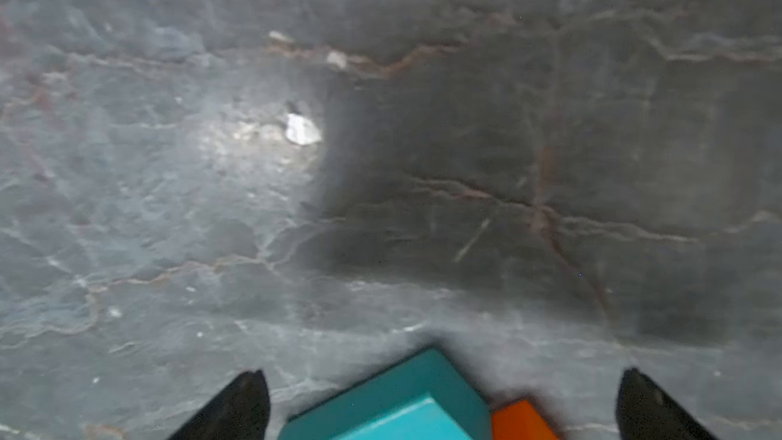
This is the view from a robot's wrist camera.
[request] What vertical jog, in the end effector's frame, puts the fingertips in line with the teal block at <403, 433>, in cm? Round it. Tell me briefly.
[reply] About 2 centimetres down.
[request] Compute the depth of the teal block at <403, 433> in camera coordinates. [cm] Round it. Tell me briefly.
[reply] Somewhere near 11 centimetres.
